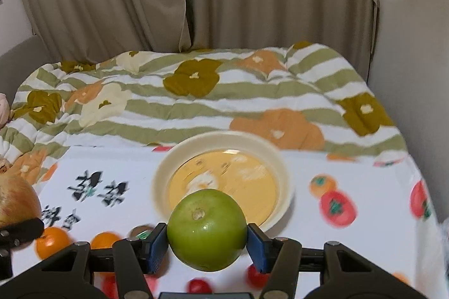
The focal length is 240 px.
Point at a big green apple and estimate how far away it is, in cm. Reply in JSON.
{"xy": [207, 228], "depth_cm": 12.1}
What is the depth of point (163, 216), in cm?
29.9
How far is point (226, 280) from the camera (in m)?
0.264
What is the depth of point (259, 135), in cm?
68.3
